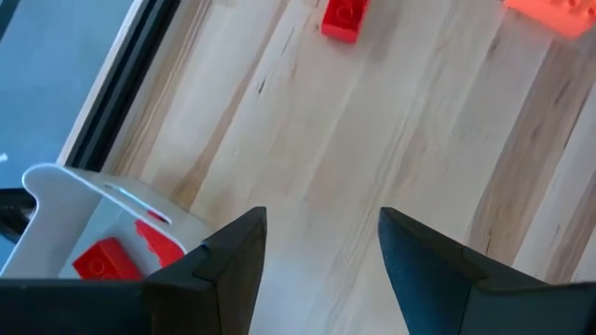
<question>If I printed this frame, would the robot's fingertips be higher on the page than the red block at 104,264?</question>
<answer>Yes</answer>
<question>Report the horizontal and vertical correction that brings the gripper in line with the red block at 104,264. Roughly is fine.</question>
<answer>7 inches to the left, 4 inches down</answer>
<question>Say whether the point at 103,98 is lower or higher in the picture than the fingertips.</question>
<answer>Higher</answer>
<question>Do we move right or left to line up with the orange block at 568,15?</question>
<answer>Right</answer>
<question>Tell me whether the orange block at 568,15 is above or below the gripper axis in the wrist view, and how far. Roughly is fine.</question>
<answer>4 inches up</answer>
